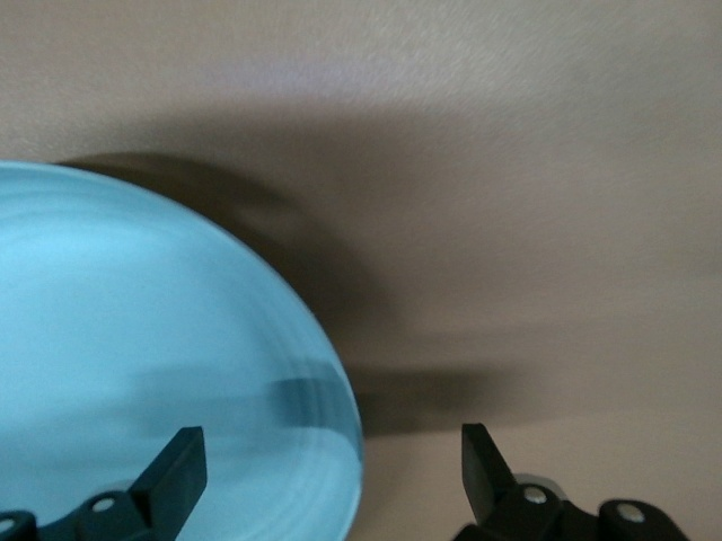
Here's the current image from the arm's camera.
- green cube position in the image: green cube not found
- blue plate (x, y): column 147, row 337
